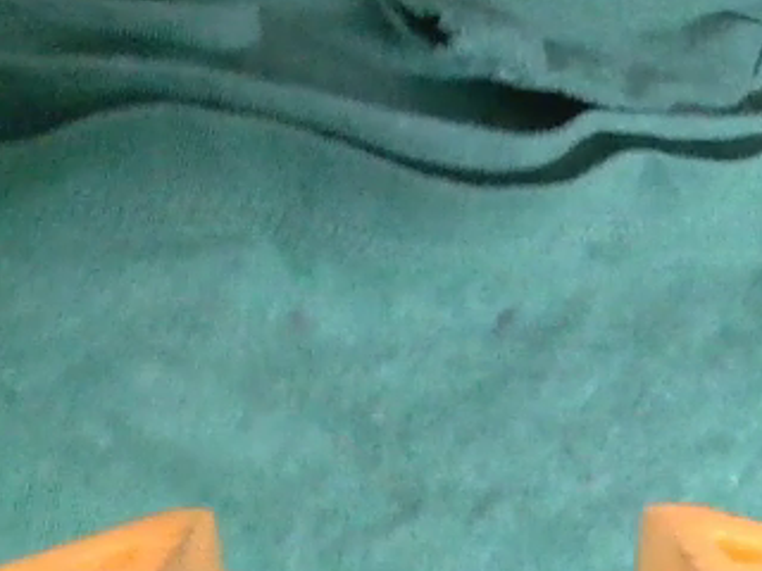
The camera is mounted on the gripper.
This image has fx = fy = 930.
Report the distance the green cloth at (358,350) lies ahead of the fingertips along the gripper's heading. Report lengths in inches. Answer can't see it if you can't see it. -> 3.2 inches
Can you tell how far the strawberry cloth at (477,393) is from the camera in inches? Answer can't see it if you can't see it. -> can't see it
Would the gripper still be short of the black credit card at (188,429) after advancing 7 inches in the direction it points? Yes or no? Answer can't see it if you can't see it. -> can't see it
